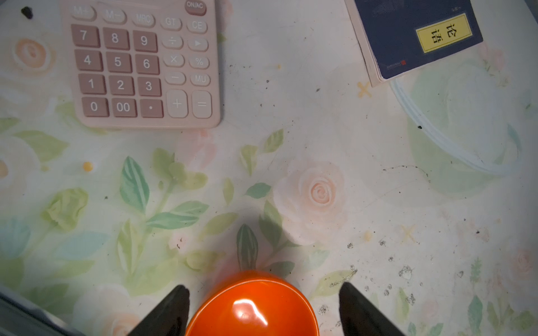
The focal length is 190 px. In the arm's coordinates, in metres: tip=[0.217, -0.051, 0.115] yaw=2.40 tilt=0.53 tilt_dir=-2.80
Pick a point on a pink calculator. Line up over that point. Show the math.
Pink calculator: at (143, 64)
Where the gripper would land: (236, 228)
Error right in the image ≈ -0.081 m
Error up in the image ≈ 0.139 m
Image right, in the arm's axes = (cos(yaw), sin(yaw)) = (cos(2.40), sin(2.40)) = (-0.737, 0.675)
Image up, in the arm's axes = (-sin(yaw), cos(yaw)) = (-0.675, -0.737)
Move = error right · image right + error up · image up = -0.081 · (-0.737, 0.675) + 0.139 · (-0.675, -0.737) = (-0.034, -0.157) m
Goal = tip + move = (0.217, -0.051) + (-0.034, -0.157) = (0.183, -0.208) m
Distance to move = √((-0.034)² + (-0.157)²) = 0.161 m
Lined up before moving (within 0.02 m)? 0.161 ≥ 0.02, so no
